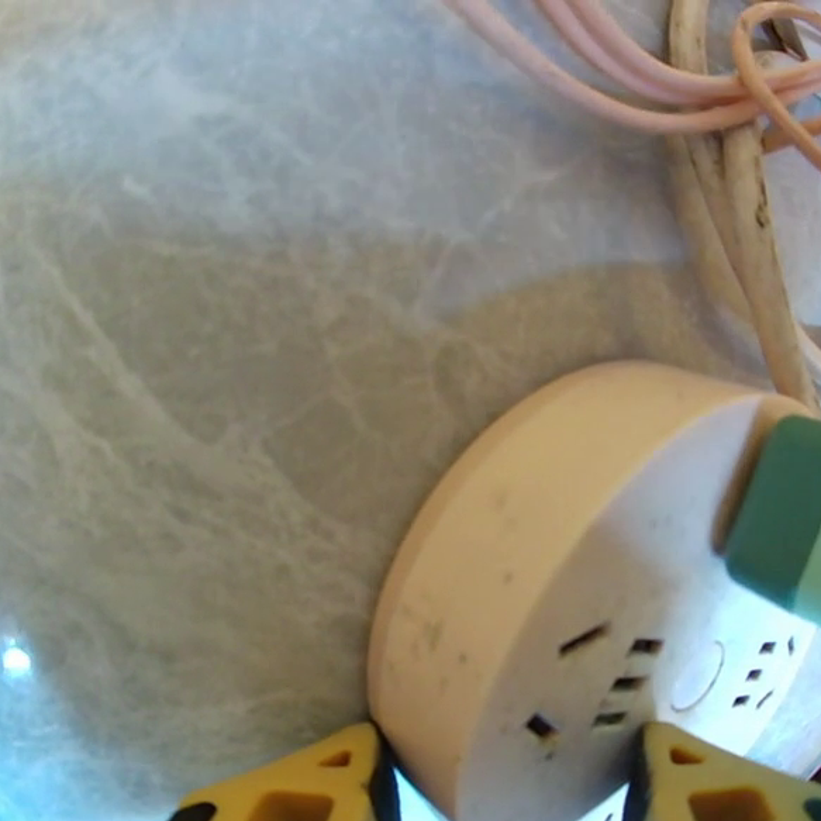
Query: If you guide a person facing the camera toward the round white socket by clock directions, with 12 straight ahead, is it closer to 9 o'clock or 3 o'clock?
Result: 9 o'clock.
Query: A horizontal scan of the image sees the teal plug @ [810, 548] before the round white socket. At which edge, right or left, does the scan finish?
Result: Left.
